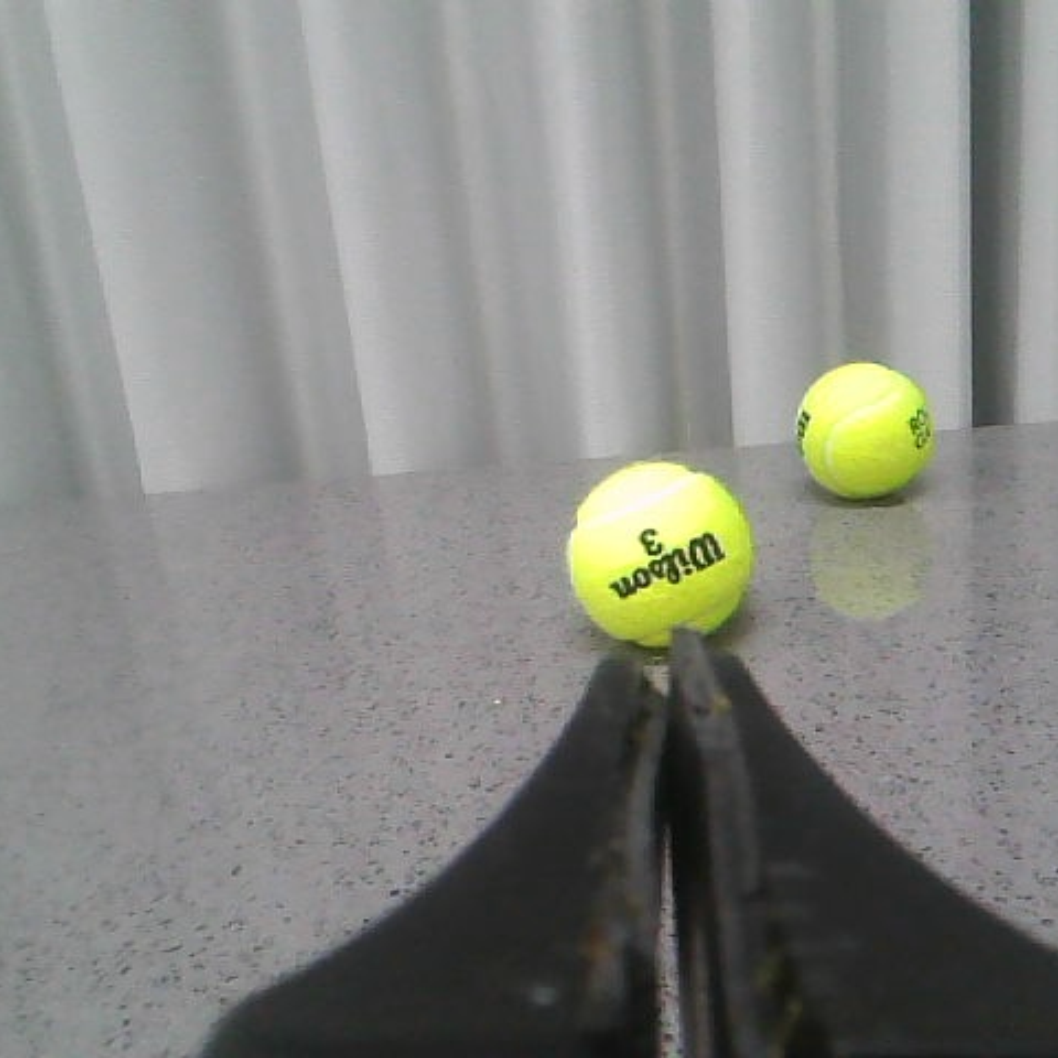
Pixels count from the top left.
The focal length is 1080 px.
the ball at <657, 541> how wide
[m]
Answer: 0.066
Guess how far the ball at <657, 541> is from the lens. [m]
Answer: 0.370
